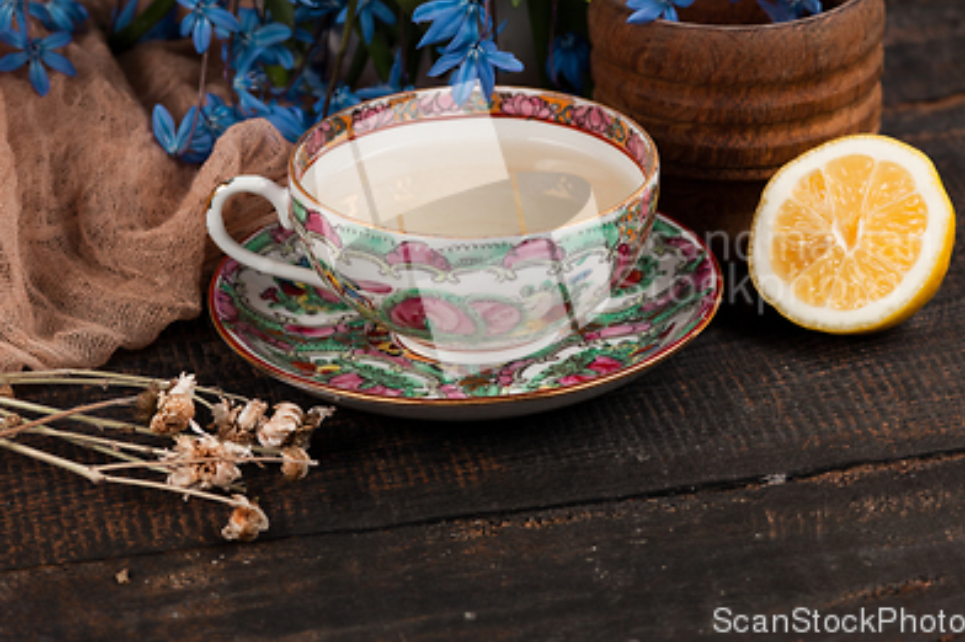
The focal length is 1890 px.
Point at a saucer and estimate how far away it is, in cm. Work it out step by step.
Pixel: (464, 389)
Edge pixels: (232, 345), (705, 325)
Apparent size = sqrt((705 - 232)^2 + (345 - 325)^2) = 473 px
Physical size: about 13.0 cm
Depth = focal length * physical size / apparent size = 1890 * 13.0 / 473 = 51.9 cm
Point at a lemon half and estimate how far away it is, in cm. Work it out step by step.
Pixel: (852, 234)
Edge pixels: (761, 296), (939, 178)
Apparent size = sqrt((939 - 761)^2 + (296 - 178)^2) = 214 px
Physical size: about 6.1 cm
Depth = focal length * physical size / apparent size = 1890 * 6.1 / 214 = 53.9 cm
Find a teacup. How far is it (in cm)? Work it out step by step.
Pixel: (464, 217)
Edge pixels: (208, 222), (651, 212)
Apparent size = sqrt((651 - 208)^2 + (222 - 212)^2) = 443 px
Physical size: about 12.3 cm
Depth = focal length * physical size / apparent size = 1890 * 12.3 / 443 = 52.5 cm
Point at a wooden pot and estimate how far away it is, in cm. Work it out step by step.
Pixel: (742, 79)
Edge pixels: (636, 119), (882, 25)
Apparent size = sqrt((882 - 636)^2 + (119 - 25)^2) = 263 px
Physical size: about 7.9 cm
Depth = focal length * physical size / apparent size = 1890 * 7.9 / 263 = 56.8 cm
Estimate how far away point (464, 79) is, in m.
0.53
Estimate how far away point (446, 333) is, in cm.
50.3
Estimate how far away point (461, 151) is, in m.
0.55
